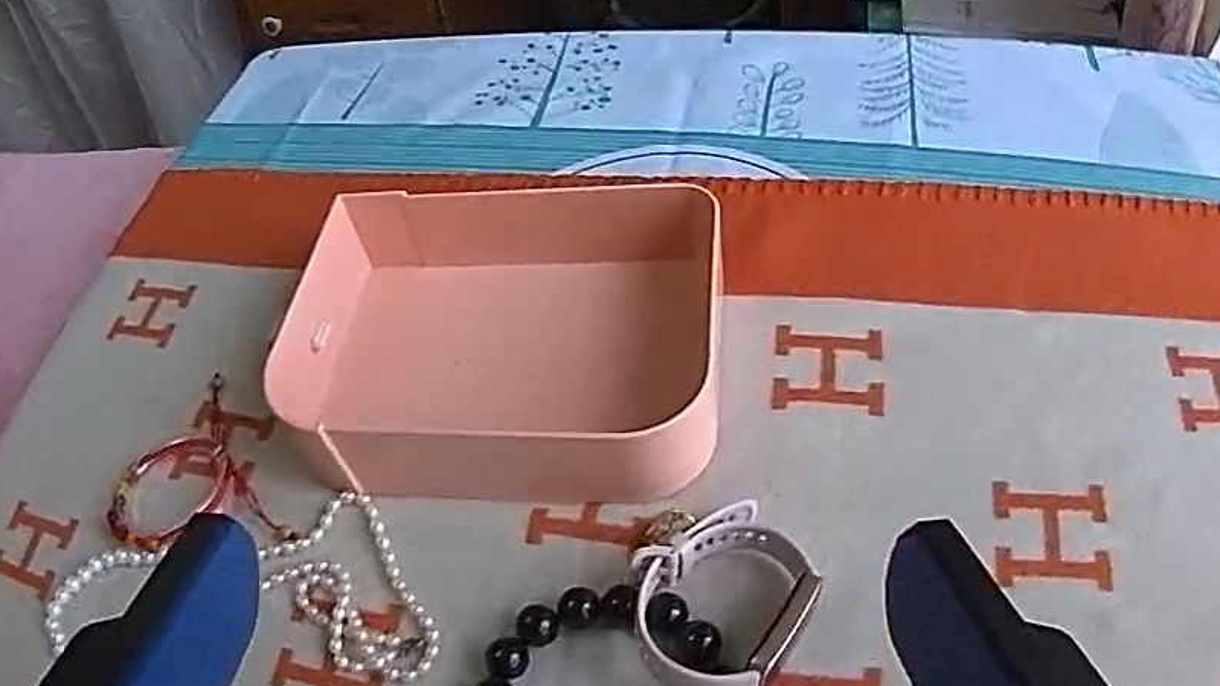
Which one would leave less free room on a small plate if set down on it, the pink-strapped watch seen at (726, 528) or the pink tray seen at (490, 342)?
Answer: the pink tray
Suppose the pink-strapped watch exactly fills one box and the pink tray seen at (490, 342) exactly fills another. Which box holds the pink tray seen at (490, 342), the smaller box or the bigger box?
Answer: the bigger box
